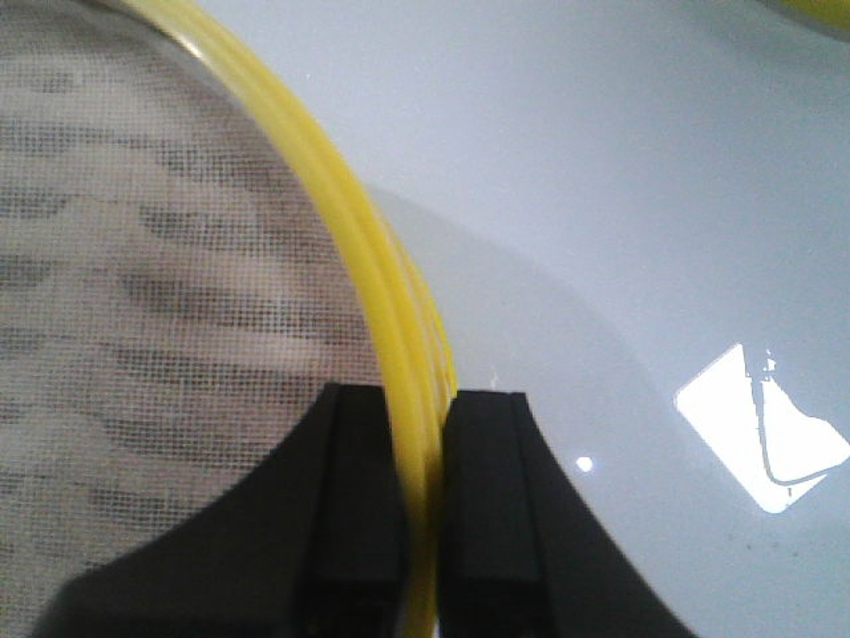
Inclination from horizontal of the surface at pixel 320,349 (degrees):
4
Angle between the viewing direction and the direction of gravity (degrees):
5
